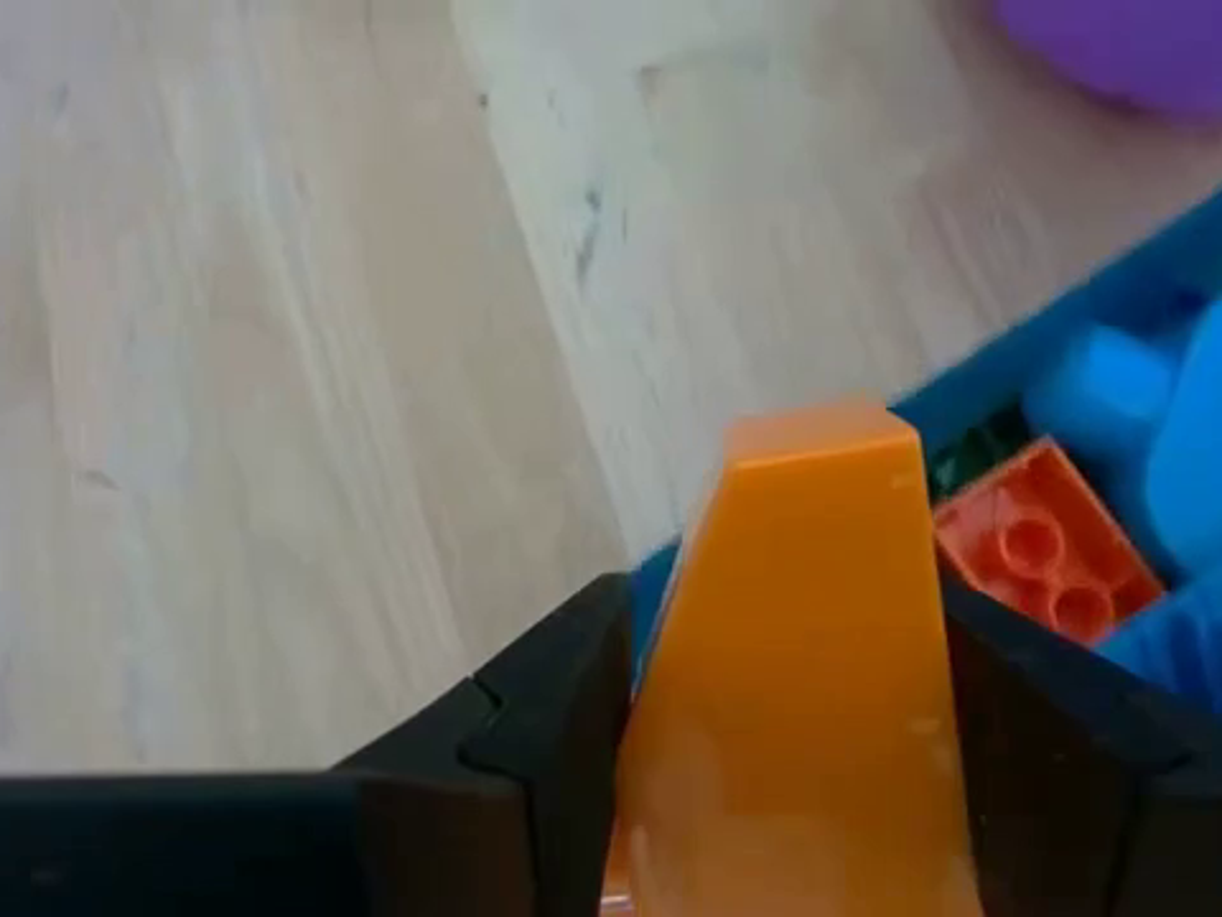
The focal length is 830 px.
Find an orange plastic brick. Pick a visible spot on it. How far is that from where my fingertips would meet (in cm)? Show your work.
Where the fingertips would meet: at (766, 606), depth ≈ 10.9 cm
Orange plastic brick: at (793, 788), depth ≈ 8.4 cm
Ahead = object depth - fingertip depth = 8.4 - 10.9 = -2.5 cm
Right of the fingertips ≈ 0.0 cm
Down from the fingertips ≈ 1.4 cm
Straight-line distance = √(ahead² + right² + down²) = √((-2.5)² + 0.0² + 1.4²) = 2.9 cm
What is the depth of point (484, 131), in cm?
25.0
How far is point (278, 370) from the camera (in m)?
0.232
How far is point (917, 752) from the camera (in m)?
0.083
